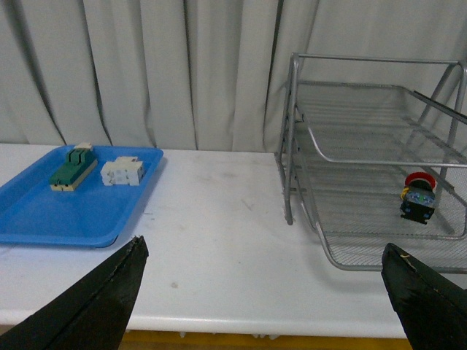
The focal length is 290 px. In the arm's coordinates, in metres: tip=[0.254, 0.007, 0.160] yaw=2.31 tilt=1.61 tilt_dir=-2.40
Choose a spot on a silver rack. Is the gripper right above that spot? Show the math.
Silver rack: at (292, 138)
Going straight down, the gripper lands: below the image
Gap right in the image ≈ 0.099 m
Gap up in the image ≈ 0.407 m
Image right, in the arm's axes = (cos(yaw), sin(yaw)) = (cos(2.31), sin(2.31)) = (-0.674, 0.739)
Image up, in the arm's axes = (-sin(yaw), cos(yaw)) = (-0.739, -0.674)
Move = gap right × image right + gap up × image up = 0.099 × (-0.674, 0.739) + 0.407 × (-0.739, -0.674) = (-0.367, -0.201) m
Goal = tip + move = (0.254, 0.007) + (-0.367, -0.201) = (-0.113, -0.194) m
Length of the move = √((-0.367)² + (-0.201)²) = 0.418 m
Lined up (within 0.02 m)? 0.418 ≥ 0.02, so no
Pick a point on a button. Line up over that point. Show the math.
Button: at (419, 197)
Going straight down, the gripper lands: below the image
Gap right in the image ≈ 0.246 m
Gap up in the image ≈ 0.252 m
Image right, in the arm's axes = (cos(yaw), sin(yaw)) = (cos(2.31), sin(2.31)) = (-0.674, 0.739)
Image up, in the arm's axes = (-sin(yaw), cos(yaw)) = (-0.739, -0.674)
Move = gap right × image right + gap up × image up = 0.246 × (-0.674, 0.739) + 0.252 × (-0.739, -0.674) = (-0.352, 0.012) m
Goal = tip + move = (0.254, 0.007) + (-0.352, 0.012) = (-0.098, 0.019) m
Length of the move = √((-0.352)² + 0.012²) = 0.352 m
Already lined up (within 0.02 m)? 0.352 ≥ 0.02, so no
